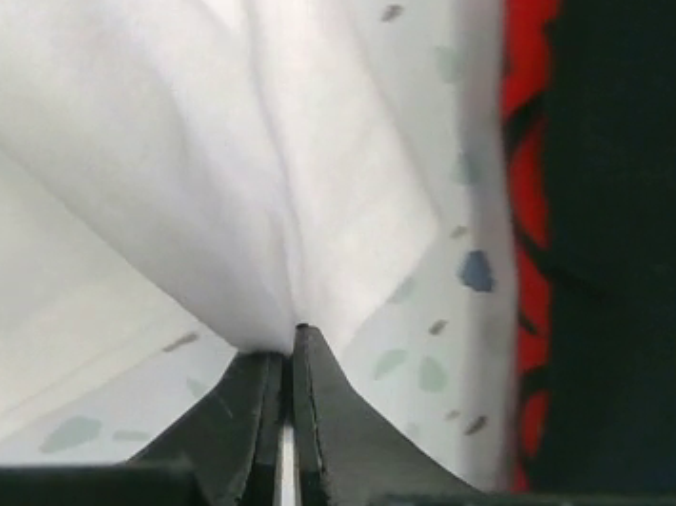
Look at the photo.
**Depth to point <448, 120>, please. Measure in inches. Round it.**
roughly 8 in

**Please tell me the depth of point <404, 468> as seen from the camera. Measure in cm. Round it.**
roughly 8 cm

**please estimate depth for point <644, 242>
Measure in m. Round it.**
roughly 0.19 m

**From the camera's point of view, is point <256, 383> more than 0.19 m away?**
no

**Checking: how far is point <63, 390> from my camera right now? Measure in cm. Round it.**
roughly 20 cm

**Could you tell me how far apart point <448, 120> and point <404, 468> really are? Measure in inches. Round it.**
roughly 6 in

